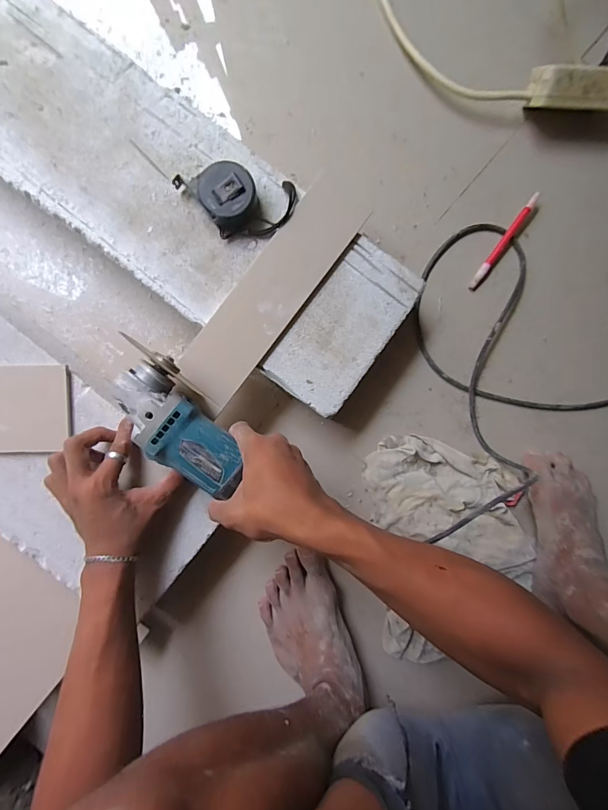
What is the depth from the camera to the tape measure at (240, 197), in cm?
43.4
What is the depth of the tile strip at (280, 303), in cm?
44.8
